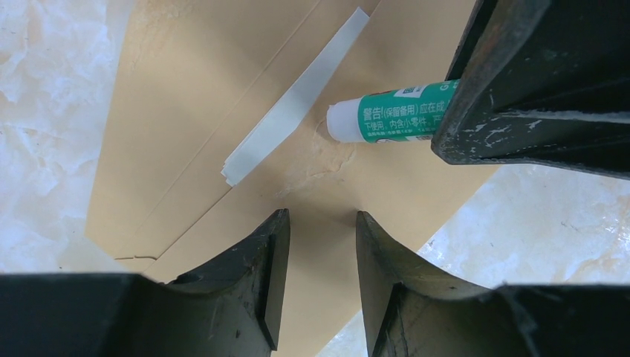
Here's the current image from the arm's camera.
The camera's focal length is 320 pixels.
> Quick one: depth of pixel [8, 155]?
roughly 0.155 m
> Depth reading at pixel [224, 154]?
roughly 0.151 m
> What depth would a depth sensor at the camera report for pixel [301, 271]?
roughly 0.159 m
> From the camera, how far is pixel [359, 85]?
roughly 0.144 m
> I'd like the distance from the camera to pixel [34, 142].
roughly 0.153 m
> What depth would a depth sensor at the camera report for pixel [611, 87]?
roughly 0.063 m
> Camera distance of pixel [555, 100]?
roughly 0.071 m
